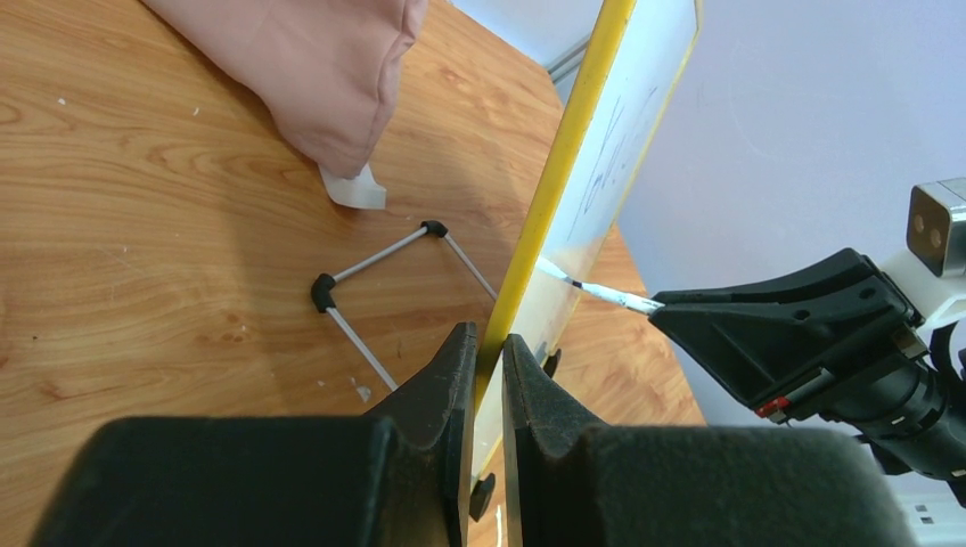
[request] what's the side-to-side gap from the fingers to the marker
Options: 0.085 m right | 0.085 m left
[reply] 0.085 m right
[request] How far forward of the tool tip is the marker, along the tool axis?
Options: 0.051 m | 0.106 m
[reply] 0.106 m
